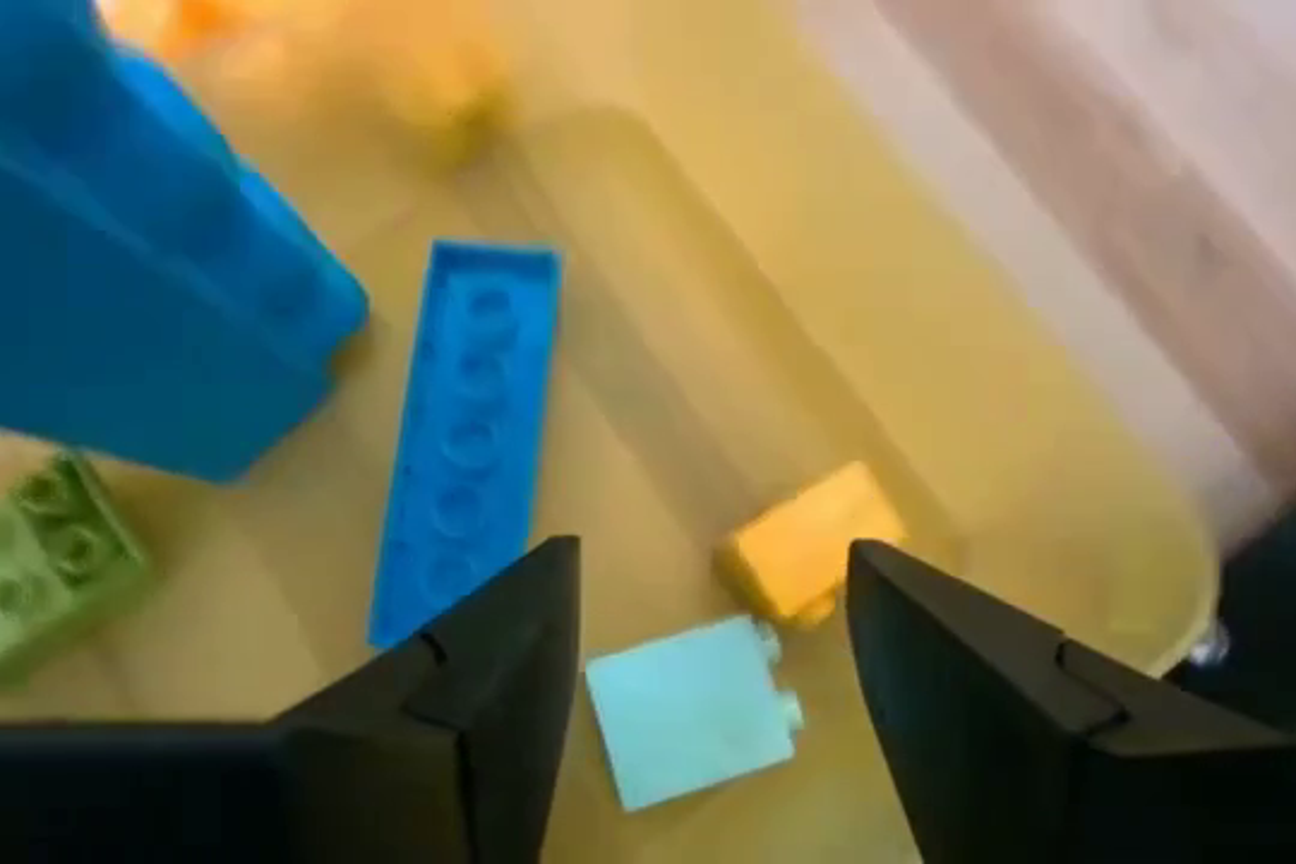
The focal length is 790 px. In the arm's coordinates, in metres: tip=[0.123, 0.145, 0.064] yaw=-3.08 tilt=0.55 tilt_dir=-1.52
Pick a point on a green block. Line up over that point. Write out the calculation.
Green block: pixel (32, 572)
Going straight down, the gripper lands at: (687, 575)
Offset right in the picture ≈ -0.143 m
Offset up in the picture ≈ 0.000 m
Picture right, in the arm's axes = (cos(yaw), sin(yaw)) = (cos(-3.08), sin(-3.08)) = (-0.998, -0.062)
Picture up, in the arm's axes = (-sin(yaw), cos(yaw)) = (0.062, -0.998)
Move = offset right × picture right + offset up × picture up = -0.143 × (-0.998, -0.062) + 0.000 × (0.062, -0.998) = (0.143, 0.009) m
New position = tip + move = (0.123, 0.145) + (0.143, 0.009) = (0.266, 0.154) m
Length of the move = √(0.143² + 0.009²) = 0.143 m
Lined up already (within 0.02 m)? 0.143 ≥ 0.02, so no
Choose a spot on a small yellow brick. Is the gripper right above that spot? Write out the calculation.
Small yellow brick: pixel (783, 553)
Going straight down, the gripper lands at: (687, 575)
Offset right in the picture ≈ 0.018 m
Offset up in the picture ≈ 0.004 m
Picture right, in the arm's axes = (cos(yaw), sin(yaw)) = (cos(-3.08), sin(-3.08)) = (-0.998, -0.062)
Picture up, in the arm's axes = (-sin(yaw), cos(yaw)) = (0.062, -0.998)
Move = offset right × picture right + offset up × picture up = 0.018 × (-0.998, -0.062) + 0.004 × (0.062, -0.998) = (-0.018, -0.005) m
New position = tip + move = (0.123, 0.145) + (-0.018, -0.005) = (0.105, 0.140) m
Length of the move = √((-0.018)² + (-0.005)²) = 0.019 m
Lined up (within 0.02 m)? 0.019 < 0.02, so yes
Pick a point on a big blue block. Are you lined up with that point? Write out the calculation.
Big blue block: pixel (118, 303)
Going straight down, the gripper lands at: (687, 575)
Offset right in the picture ≈ -0.093 m
Offset up in the picture ≈ 0.041 m
Picture right, in the arm's axes = (cos(yaw), sin(yaw)) = (cos(-3.08), sin(-3.08)) = (-0.998, -0.062)
Picture up, in the arm's axes = (-sin(yaw), cos(yaw)) = (0.062, -0.998)
Move = offset right × picture right + offset up × picture up = -0.093 × (-0.998, -0.062) + 0.041 × (0.062, -0.998) = (0.095, -0.035) m
New position = tip + move = (0.123, 0.145) + (0.095, -0.035) = (0.218, 0.110) m
Length of the move = √(0.095² + (-0.035)²) = 0.101 m
Lined up (within 0.02 m)? 0.101 ≥ 0.02, so no
